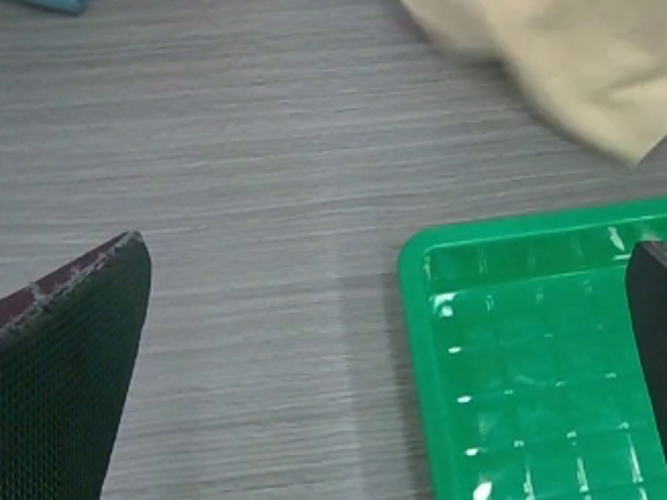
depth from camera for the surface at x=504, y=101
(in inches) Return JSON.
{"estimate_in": 18.3}
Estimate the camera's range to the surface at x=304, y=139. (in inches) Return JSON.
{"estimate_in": 18.3}
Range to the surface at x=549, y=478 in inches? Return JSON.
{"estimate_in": 15.3}
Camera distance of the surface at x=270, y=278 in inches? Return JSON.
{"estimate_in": 17.2}
